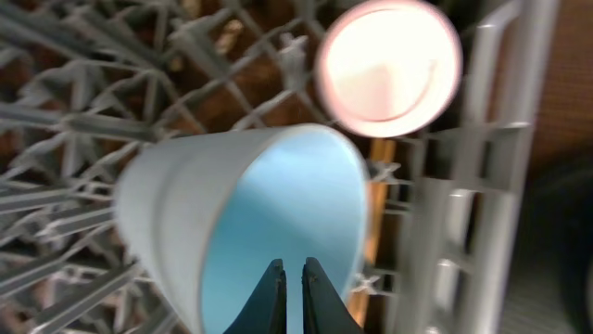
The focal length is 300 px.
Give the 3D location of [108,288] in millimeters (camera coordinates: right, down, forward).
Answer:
(-128, 82, 202)

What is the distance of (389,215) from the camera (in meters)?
0.223

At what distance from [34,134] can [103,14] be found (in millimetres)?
107

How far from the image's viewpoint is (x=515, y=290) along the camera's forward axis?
23.2 centimetres

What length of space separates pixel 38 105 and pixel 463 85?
304mm

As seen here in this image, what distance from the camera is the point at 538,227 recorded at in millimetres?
230

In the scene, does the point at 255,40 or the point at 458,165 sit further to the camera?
the point at 255,40

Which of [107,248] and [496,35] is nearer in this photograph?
[496,35]

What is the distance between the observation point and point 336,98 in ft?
0.430

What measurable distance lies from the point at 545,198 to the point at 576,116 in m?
0.068

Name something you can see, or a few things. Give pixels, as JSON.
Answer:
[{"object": "light-blue cup", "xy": [240, 213]}]

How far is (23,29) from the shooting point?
17.5 cm

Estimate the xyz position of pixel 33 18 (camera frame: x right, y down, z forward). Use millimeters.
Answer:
(-157, -89, 178)

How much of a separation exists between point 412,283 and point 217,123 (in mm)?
180

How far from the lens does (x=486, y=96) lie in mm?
159

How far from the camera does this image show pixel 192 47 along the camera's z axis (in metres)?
0.157

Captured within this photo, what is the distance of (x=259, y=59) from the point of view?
0.754 feet

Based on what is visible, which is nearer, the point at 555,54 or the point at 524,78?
the point at 524,78
